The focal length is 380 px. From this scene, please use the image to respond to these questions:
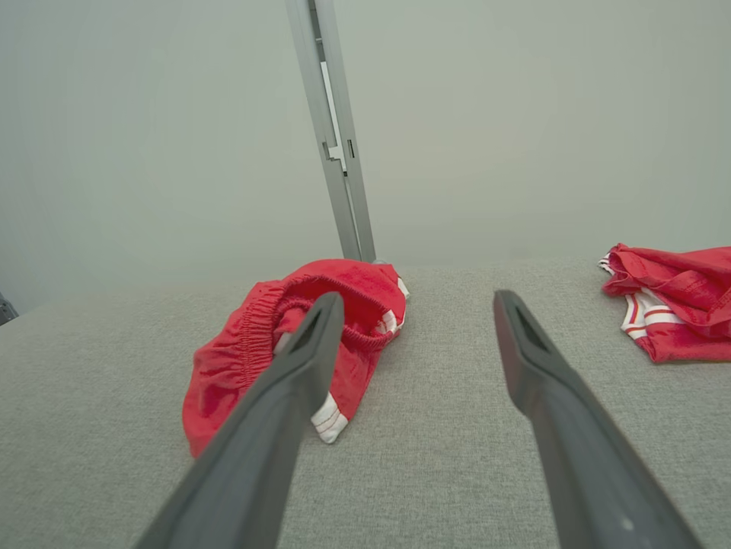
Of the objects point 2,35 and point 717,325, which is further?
point 2,35

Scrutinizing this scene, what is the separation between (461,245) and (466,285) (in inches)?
15.48

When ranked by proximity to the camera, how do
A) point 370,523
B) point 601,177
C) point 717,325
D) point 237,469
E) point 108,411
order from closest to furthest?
point 237,469, point 370,523, point 717,325, point 108,411, point 601,177

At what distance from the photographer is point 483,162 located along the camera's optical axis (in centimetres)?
70.8

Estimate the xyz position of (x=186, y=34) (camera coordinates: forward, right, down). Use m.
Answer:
(0.712, -0.329, -0.442)

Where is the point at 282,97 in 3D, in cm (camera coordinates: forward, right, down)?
(73.1, -15.6, -33.8)

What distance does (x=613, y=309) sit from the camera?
12.92 inches

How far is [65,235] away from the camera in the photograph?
37.67 inches

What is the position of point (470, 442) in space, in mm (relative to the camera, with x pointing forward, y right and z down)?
(234, 68, 107)

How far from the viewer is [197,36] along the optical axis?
0.709 metres

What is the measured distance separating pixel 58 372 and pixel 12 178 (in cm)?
78.3

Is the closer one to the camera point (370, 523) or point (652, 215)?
point (370, 523)

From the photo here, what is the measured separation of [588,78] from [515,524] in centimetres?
70.6

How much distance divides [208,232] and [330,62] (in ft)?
1.497

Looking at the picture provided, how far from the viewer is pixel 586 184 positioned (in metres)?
0.686

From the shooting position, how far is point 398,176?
0.754m

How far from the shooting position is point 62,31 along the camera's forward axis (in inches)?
29.39

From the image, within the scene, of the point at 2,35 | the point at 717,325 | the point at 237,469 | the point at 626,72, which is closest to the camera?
the point at 237,469

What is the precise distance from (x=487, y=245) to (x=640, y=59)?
1.377 ft

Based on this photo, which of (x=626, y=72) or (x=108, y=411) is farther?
(x=626, y=72)

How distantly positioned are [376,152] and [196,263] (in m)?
0.508

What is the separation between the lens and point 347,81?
0.694 m

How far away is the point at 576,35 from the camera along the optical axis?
1.928 ft
